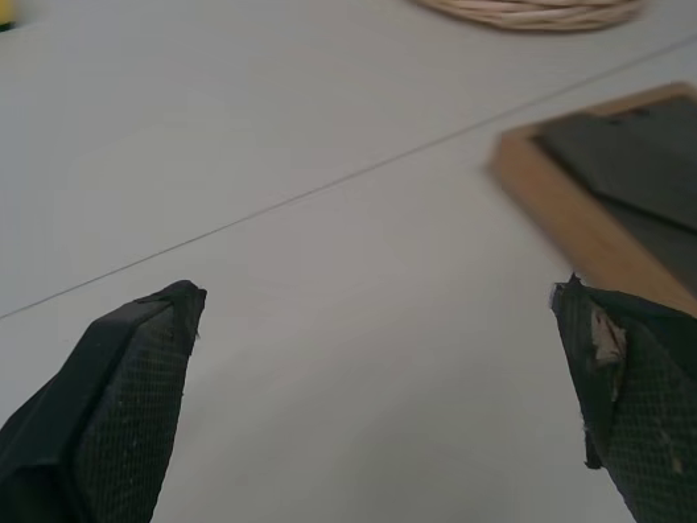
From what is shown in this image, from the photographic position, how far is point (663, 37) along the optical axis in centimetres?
31.5

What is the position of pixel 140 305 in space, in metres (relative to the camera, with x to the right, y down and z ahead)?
(-0.034, 0.007, 0.085)

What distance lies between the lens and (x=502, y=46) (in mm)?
296

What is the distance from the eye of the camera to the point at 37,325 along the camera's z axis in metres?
0.179

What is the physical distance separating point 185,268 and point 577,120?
18.5 centimetres

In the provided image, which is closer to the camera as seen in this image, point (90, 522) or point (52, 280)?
point (90, 522)

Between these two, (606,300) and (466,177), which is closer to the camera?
(606,300)

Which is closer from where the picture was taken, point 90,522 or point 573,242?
point 90,522

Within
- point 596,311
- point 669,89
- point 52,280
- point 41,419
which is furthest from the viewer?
point 669,89

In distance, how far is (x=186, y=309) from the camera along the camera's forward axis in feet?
0.310

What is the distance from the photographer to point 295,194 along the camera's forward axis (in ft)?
0.740

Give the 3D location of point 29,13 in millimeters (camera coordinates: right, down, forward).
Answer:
(-182, -142, 287)

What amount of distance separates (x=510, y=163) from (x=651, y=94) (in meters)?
0.092

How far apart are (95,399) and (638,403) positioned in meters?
0.074

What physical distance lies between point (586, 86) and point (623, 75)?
28 millimetres

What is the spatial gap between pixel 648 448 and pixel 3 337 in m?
0.192

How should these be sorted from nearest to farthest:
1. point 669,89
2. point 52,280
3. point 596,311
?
point 596,311 < point 52,280 < point 669,89

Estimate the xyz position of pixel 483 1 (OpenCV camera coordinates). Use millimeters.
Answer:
(81, -156, 311)

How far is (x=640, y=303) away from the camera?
82 mm

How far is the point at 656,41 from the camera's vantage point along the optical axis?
31.3cm

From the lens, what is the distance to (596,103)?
0.275 metres

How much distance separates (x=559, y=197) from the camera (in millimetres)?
211

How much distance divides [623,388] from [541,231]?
0.151 m
